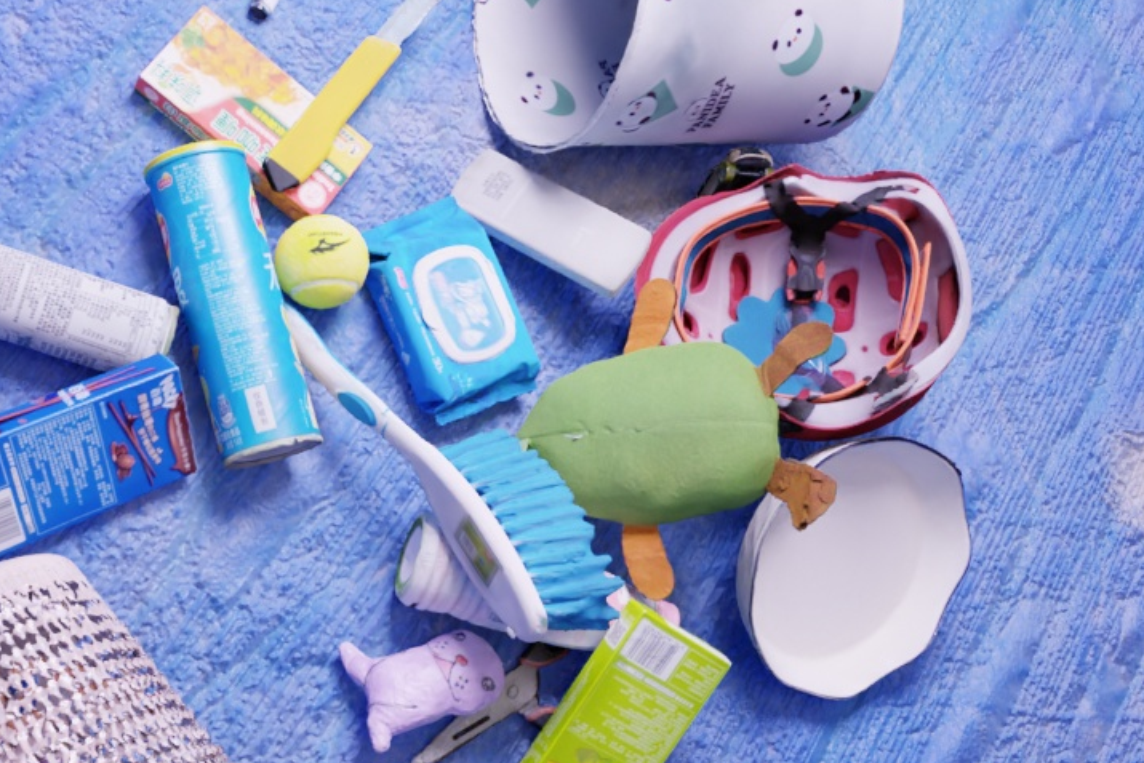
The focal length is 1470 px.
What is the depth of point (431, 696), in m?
0.970
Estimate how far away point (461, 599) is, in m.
0.984
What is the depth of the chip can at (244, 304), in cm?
98.5
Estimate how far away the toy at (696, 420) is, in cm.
101.4
